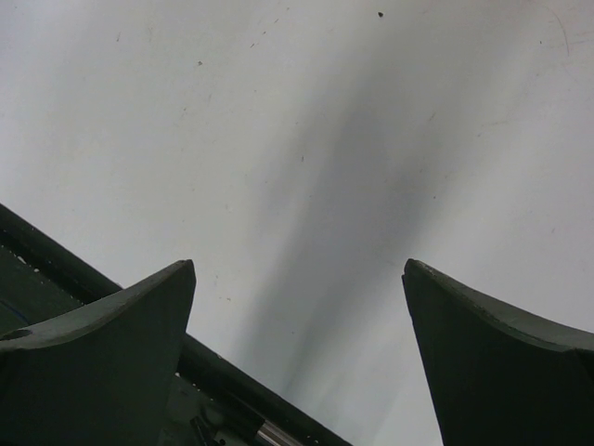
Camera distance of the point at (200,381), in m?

0.368 m

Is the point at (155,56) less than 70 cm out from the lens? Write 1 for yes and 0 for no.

1

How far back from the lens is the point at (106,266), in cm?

39.4 cm

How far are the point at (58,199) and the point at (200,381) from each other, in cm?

25.8 cm

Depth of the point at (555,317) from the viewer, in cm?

29.0 cm

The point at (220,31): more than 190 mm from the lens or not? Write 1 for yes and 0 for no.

1

